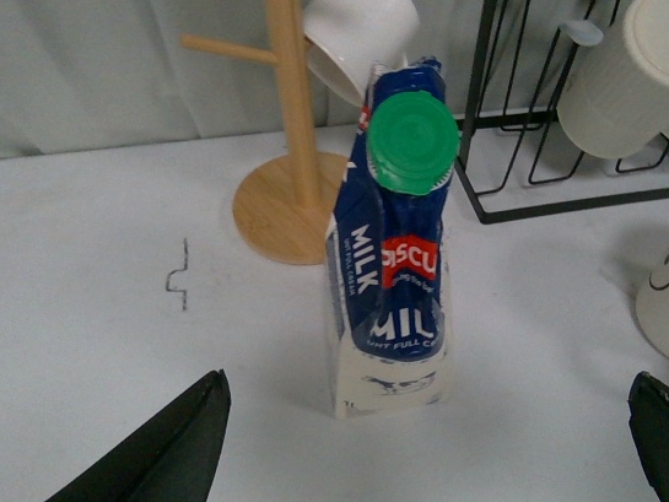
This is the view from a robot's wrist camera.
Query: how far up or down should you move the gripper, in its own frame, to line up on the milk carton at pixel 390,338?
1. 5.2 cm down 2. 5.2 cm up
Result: 1
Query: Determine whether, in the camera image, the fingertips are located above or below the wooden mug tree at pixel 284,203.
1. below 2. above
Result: 1
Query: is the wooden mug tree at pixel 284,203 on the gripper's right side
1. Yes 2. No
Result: 2
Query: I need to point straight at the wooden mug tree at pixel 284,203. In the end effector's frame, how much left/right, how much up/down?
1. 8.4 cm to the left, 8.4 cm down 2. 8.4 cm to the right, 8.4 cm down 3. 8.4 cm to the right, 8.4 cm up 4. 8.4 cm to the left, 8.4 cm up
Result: 1
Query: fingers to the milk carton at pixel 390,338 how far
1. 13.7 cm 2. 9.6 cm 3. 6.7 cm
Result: 2
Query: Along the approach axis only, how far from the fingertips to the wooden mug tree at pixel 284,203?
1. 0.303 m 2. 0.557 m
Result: 1
